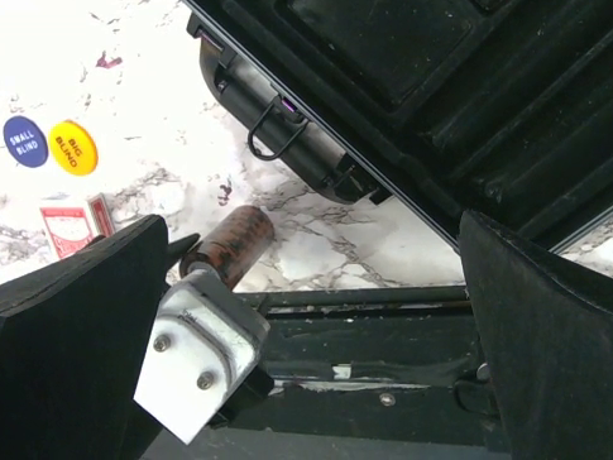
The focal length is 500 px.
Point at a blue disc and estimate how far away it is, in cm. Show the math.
Pixel: (27, 144)
Opposite edges: (6, 122), (45, 160)
Size in pixels = sqrt((45 - 6)^2 + (160 - 122)^2) = 54 px
Physical size: about 4.9 cm
Distance = focal length * physical size / size in pixels = 500 * 4.9 / 54 = 45.4 cm
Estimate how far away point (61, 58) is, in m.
0.390
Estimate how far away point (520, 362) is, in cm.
10.1
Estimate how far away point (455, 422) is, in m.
0.385
